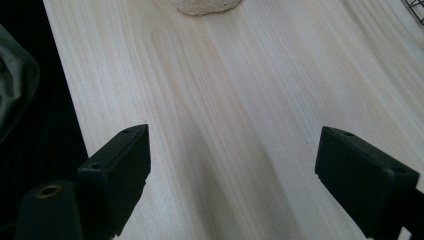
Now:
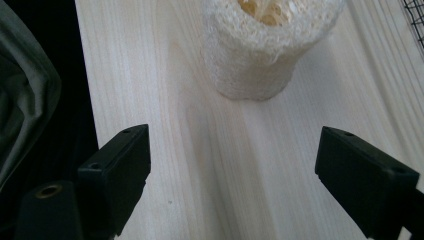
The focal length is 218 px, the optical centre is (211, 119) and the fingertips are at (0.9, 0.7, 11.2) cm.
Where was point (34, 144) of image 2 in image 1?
[16, 127]
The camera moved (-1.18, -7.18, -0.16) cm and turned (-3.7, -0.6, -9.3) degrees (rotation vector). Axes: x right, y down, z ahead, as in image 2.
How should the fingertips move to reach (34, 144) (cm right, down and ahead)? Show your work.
Same point in image 1: (16, 127)
Lens distortion: small
With the camera's turn undone = (16, 127) rotated by (3.7, 0.6, 9.3) degrees = (22, 82)
Parallax in y = 82 - 144 = -62 px
Pixels from centre = 82 - 119 = -37 px
Depth = (focal length * move down - pixels from centre * move ahead) / parallax = (218 * (-7.18) - (-37) * (-0.16)) / (-62) = (-1565.24 - 5.92) / (-62) = -1571.16 / (-62) = 25.3 cm
Right of the camera ≈ -20.7 cm
Down from the camera ≈ 2.9 cm
From the fingertips = (right, down, depth) - fingertips = (-20.7, 2.9, 25.3) - (0.9, 0.7, 11.2) = (-21.6, 2.2, 14.1) cm
Between the fingers? no
